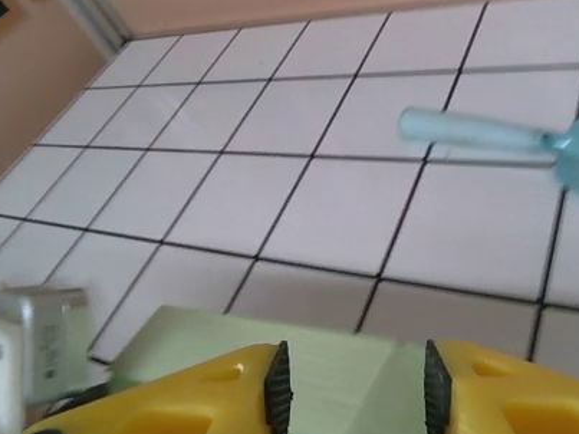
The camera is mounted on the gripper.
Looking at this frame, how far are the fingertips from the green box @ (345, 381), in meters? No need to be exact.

roughly 0.08 m

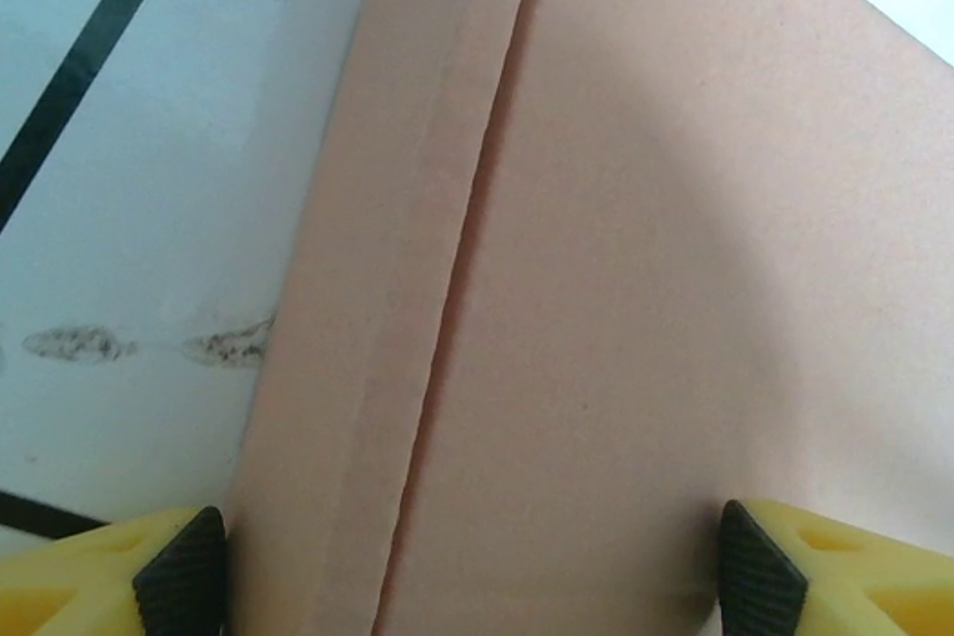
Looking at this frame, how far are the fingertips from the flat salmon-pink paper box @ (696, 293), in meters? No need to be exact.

roughly 0.04 m

